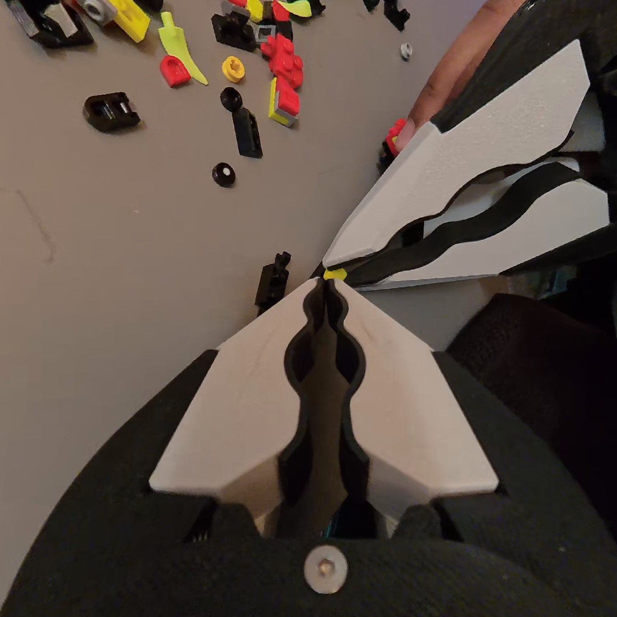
Distance of the point at <446, 68> from the lens?
=> roughly 13.3 cm
Of the two, the point at <47, 442> and the point at <385, 63>, which is closest to the camera?
=> the point at <47, 442>
Using depth, how far is the point at <47, 442> from the point at <385, 63>?
=> roughly 23.4 cm
In this image, which is closer: the point at <493, 194> or the point at <616, 94>?
=> the point at <616, 94>
Find the distance between the point at <611, 162> and the camera.
=> roughly 12.0 cm
Distance of the point at <214, 20> from the lens?
=> roughly 13.9 cm
Give me the direct distance from the point at <616, 94> to the point at <214, 20>.
=> roughly 13.6 cm
